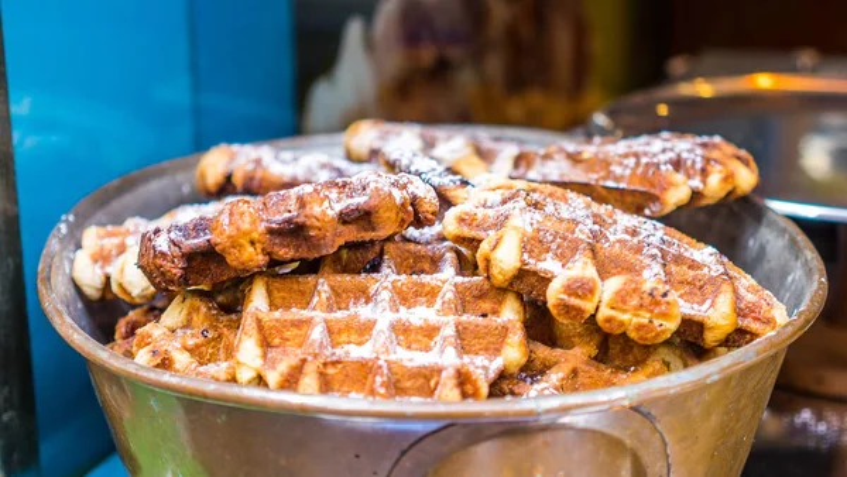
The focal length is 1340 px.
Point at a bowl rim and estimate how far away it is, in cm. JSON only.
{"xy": [371, 405], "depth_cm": 53.9}
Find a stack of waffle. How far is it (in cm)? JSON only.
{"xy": [435, 268], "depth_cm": 68.6}
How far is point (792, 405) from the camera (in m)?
0.830
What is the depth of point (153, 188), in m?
0.830
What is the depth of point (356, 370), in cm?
59.6
